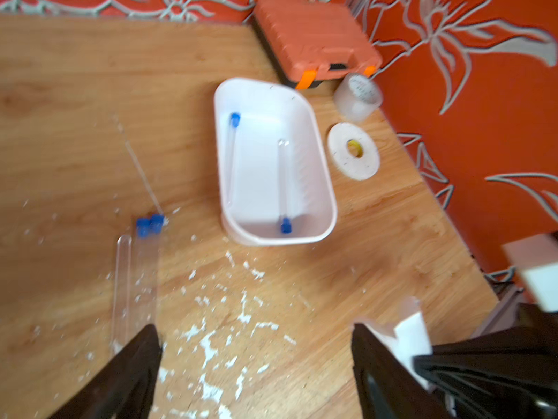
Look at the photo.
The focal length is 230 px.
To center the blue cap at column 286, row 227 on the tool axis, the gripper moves 4.6 centimeters to the right and 10.8 centimeters down.
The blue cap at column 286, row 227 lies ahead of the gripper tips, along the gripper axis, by 24.5 centimeters.
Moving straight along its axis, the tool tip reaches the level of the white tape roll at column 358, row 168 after 37.9 centimeters.
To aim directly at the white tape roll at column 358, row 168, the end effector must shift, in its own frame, down.
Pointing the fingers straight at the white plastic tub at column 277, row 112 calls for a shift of 3.8 centimeters to the right and 3.2 centimeters up.
